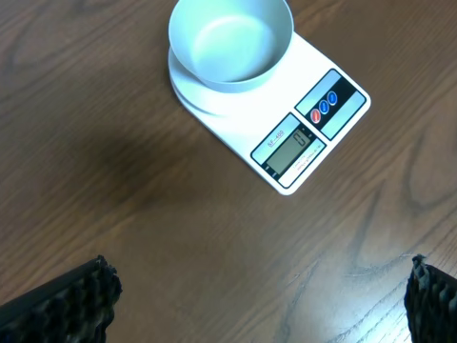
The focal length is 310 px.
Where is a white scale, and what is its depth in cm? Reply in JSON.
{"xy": [282, 123], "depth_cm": 34.0}
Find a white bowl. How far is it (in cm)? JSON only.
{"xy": [230, 34], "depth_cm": 34.4}
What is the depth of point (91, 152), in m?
0.357
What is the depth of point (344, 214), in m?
0.340
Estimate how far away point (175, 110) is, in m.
0.367
